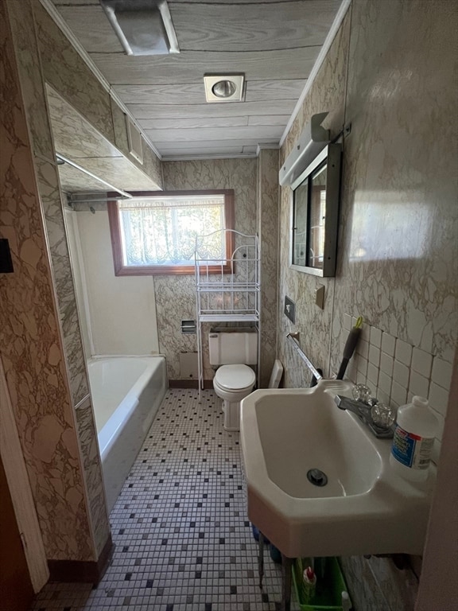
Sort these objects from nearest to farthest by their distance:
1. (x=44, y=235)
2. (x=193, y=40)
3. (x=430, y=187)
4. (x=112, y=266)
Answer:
(x=430, y=187), (x=44, y=235), (x=193, y=40), (x=112, y=266)

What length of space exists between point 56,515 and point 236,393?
1.28 m

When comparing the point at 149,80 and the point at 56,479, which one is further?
the point at 149,80

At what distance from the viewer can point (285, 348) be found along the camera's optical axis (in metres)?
2.08

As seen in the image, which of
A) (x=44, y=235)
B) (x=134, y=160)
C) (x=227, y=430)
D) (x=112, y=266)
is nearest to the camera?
(x=44, y=235)

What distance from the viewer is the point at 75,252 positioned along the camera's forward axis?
253 cm

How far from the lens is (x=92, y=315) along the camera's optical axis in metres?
2.71

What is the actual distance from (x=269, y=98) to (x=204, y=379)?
253 centimetres

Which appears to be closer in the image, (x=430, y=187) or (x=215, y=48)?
(x=430, y=187)

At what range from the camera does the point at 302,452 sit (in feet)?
3.12

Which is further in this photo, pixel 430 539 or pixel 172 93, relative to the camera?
pixel 172 93

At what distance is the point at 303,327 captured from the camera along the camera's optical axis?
5.11 feet

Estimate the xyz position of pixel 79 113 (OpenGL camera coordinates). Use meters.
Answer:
(-0.65, 0.84, -1.06)

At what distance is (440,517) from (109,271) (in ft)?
9.35

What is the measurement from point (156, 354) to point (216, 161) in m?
2.13

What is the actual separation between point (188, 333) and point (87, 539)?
5.81ft

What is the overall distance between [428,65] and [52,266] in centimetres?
123

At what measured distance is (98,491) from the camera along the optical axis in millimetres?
1155

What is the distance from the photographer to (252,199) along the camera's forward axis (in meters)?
2.45

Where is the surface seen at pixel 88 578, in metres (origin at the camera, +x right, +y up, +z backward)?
(-0.67, -1.30, -1.15)

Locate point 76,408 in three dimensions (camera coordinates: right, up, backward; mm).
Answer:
(-641, -433, -1018)

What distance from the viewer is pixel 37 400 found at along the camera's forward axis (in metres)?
0.98

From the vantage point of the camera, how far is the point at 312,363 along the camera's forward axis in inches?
54.1
